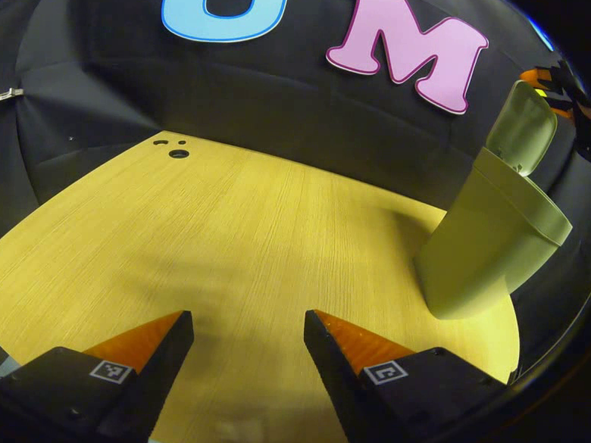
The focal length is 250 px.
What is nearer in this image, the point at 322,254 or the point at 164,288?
the point at 164,288

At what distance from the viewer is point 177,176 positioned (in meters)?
0.482

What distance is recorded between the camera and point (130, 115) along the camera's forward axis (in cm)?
52.7

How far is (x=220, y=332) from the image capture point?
10.45 inches

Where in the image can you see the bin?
(488, 240)

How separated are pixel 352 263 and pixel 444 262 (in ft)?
0.599

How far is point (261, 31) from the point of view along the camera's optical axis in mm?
360

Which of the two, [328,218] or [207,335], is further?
[328,218]

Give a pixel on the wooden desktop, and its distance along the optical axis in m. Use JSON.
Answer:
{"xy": [230, 232], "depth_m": 0.404}

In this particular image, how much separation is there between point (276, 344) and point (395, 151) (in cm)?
54.7

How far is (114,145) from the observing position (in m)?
0.554

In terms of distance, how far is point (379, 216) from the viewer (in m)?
0.597

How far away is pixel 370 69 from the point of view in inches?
16.17

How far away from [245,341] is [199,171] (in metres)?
0.430

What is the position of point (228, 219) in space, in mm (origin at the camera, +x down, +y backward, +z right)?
(-3, -428, -121)

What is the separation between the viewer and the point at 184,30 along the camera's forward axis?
34.0 centimetres

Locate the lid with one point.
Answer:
[520, 128]

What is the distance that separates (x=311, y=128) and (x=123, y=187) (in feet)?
1.503

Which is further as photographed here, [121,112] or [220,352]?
[121,112]

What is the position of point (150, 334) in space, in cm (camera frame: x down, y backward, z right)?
(7.4, -10.4, -7.6)
